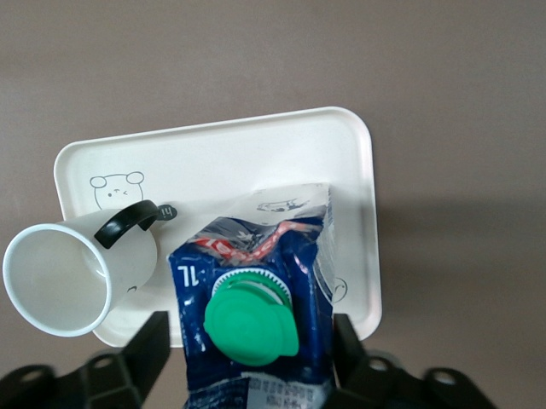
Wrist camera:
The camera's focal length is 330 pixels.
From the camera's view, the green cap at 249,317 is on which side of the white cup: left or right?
right
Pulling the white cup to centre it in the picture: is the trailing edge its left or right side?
left
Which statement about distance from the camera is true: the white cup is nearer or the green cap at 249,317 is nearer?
the green cap is nearer
